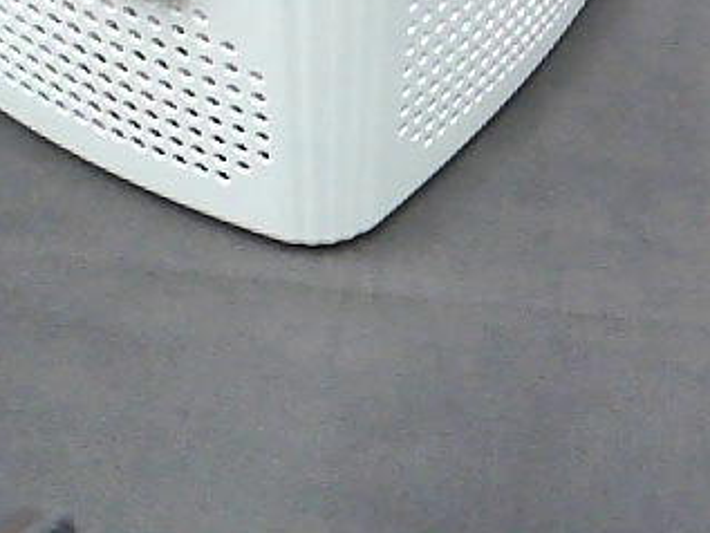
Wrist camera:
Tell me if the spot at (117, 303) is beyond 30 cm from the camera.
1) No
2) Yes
2
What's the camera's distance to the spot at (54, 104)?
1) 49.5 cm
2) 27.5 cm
1
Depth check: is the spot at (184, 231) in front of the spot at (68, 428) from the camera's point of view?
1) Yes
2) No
2
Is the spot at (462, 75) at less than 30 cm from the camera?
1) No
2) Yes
1
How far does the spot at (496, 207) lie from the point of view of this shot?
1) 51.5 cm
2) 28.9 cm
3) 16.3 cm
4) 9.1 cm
1
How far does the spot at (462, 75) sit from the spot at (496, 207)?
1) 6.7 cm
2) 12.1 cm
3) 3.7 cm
1
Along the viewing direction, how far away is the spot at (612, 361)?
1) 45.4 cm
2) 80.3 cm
1
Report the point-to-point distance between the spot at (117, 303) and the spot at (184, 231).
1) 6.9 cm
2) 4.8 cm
2
